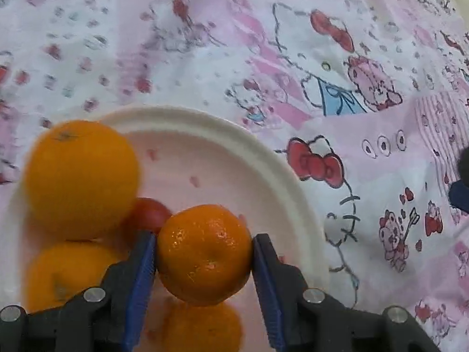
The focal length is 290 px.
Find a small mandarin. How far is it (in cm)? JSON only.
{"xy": [205, 266], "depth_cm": 10.9}
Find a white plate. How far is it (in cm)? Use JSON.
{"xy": [287, 170], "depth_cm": 17.5}
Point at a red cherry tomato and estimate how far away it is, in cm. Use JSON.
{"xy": [152, 215], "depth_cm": 15.5}
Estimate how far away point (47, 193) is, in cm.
12.2
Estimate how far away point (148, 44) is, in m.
0.199
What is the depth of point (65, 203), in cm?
12.3
